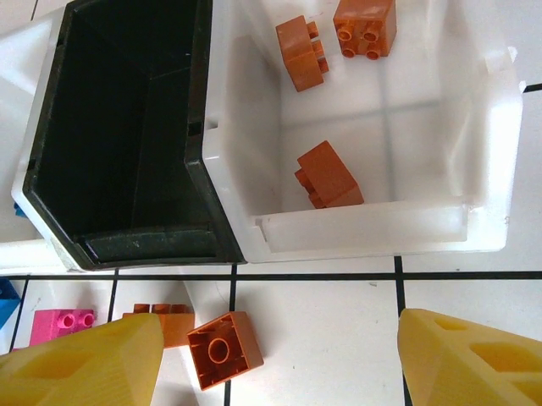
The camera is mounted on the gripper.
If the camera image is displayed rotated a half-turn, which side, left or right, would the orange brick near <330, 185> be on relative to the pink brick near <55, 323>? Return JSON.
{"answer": "left"}
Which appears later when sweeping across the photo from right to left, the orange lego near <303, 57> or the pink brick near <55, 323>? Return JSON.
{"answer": "the pink brick"}
